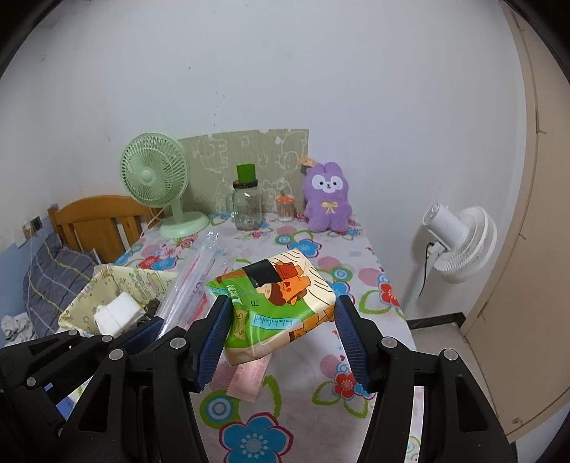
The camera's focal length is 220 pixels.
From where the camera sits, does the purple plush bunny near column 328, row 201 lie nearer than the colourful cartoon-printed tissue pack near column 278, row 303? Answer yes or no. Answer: no
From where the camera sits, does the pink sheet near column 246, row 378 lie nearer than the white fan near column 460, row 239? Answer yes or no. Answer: yes
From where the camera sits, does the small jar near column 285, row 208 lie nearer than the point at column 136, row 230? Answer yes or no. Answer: yes
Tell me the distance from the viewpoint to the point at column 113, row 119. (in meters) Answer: 0.569 meters.
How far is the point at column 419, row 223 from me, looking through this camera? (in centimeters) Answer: The camera is 73.5 centimeters from the point at column 419, row 223.
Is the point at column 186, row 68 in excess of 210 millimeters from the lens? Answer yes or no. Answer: yes
